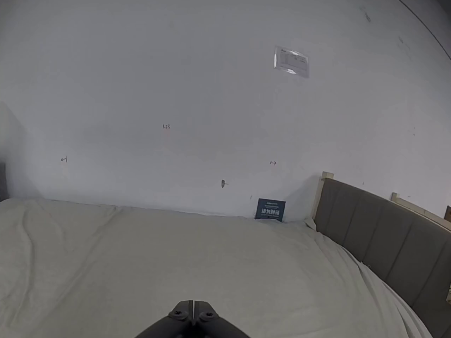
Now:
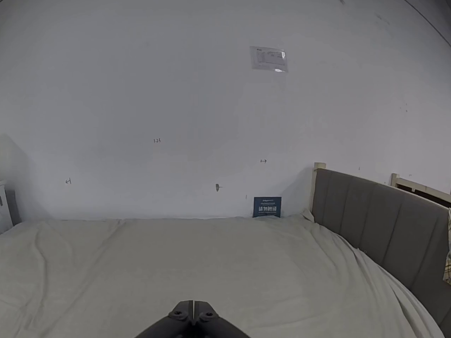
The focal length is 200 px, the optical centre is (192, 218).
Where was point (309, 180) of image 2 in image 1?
[314, 188]
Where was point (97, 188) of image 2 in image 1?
[95, 170]
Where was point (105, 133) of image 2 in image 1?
[111, 113]
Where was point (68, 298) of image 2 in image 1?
[58, 292]
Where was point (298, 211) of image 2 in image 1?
[300, 218]
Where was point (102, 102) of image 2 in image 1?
[113, 79]
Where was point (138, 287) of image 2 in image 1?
[139, 285]
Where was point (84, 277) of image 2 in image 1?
[77, 267]
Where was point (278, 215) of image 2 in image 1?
[280, 220]
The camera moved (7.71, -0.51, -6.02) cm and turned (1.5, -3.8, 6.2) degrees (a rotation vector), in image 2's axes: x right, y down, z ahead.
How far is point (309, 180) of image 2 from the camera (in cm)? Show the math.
Match in image 1: (314, 188)
Lens distortion: too large to triangulate
Depth ≈ 111.2 cm
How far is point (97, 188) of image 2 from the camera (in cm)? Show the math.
Match in image 1: (95, 170)
Lens distortion: too large to triangulate
Depth ≈ 118.8 cm
